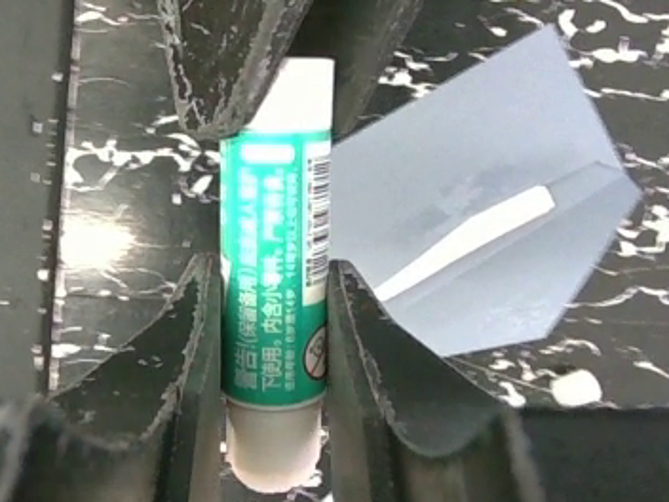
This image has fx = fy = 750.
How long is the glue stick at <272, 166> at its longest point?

The maximum extent of the glue stick at <272, 166> is roughly 74 mm.

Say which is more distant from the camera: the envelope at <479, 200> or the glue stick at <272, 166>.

Checking the envelope at <479, 200> against the glue stick at <272, 166>, the farther from the camera turns out to be the envelope.

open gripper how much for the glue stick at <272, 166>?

The true width of the glue stick at <272, 166> is 17 mm.

